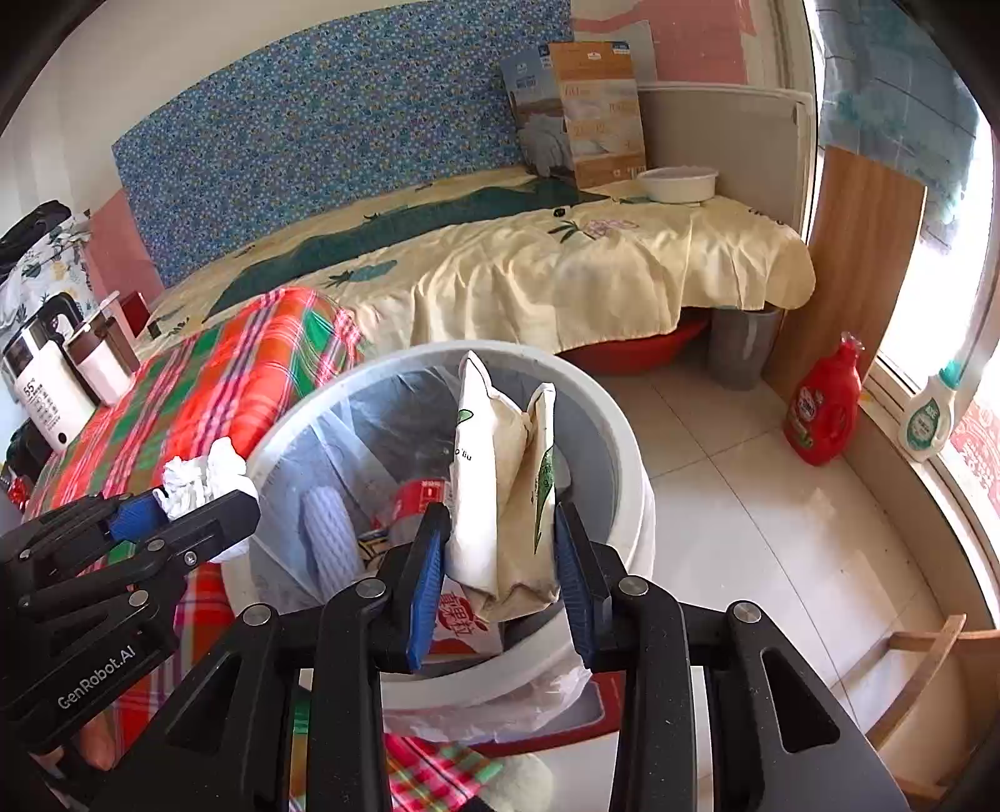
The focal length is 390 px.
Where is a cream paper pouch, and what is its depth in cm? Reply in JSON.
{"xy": [498, 553], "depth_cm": 10.9}
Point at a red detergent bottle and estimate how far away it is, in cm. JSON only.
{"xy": [820, 418], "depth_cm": 62.4}
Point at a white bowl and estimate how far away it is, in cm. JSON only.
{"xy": [668, 184], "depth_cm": 78.1}
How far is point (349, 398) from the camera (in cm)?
27.8
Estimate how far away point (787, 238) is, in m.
0.57
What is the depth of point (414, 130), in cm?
111.5
